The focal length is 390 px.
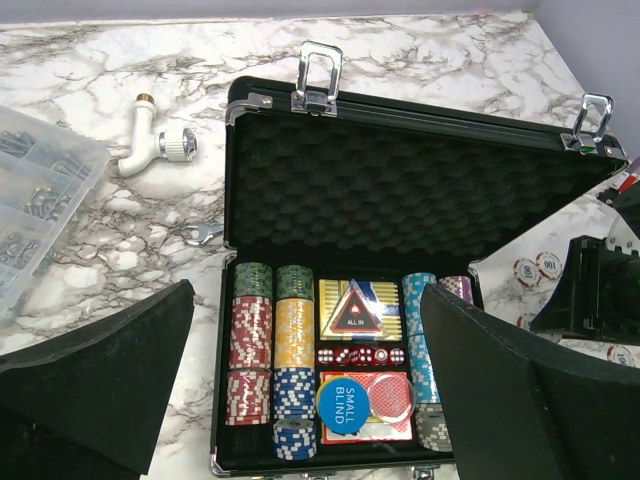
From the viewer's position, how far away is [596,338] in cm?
37.9

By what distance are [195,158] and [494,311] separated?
0.42m

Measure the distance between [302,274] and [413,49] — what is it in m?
0.47

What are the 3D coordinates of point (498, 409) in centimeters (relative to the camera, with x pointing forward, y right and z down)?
(8.6, 3.9, 3.7)

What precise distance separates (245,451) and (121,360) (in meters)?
0.30

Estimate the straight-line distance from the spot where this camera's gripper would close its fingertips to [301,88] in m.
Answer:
0.14

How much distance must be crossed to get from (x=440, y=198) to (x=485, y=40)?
531 millimetres

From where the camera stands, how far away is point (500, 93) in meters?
0.66

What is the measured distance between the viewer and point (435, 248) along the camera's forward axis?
1.459 feet

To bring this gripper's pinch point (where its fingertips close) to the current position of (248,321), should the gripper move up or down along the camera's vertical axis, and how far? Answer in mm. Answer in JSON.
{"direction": "down", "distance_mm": 54}

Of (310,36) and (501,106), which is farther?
(501,106)

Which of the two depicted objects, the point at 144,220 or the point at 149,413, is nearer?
the point at 149,413

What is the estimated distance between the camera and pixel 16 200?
39.1 cm

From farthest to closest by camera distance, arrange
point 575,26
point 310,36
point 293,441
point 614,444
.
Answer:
point 575,26 > point 310,36 > point 293,441 > point 614,444

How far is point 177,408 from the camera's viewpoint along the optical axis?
372 mm

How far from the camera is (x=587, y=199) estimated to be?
2.010ft

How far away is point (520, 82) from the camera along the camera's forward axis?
688 millimetres

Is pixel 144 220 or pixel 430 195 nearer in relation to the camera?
pixel 430 195

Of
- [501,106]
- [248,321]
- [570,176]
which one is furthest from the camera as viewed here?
[501,106]

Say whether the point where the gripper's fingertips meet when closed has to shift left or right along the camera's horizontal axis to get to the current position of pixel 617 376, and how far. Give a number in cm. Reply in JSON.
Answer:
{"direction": "right", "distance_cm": 5.4}

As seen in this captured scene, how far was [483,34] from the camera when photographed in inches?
28.29

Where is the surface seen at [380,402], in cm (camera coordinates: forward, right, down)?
(38.8, 5.8, 15.7)

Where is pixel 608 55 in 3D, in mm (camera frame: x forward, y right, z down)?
(698, 515, -341)

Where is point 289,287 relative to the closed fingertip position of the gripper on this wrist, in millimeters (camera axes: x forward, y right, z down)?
(249, -27, 25)

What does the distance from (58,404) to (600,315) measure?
43.6 centimetres

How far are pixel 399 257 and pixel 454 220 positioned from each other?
3.11 inches

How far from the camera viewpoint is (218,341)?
1.219 ft
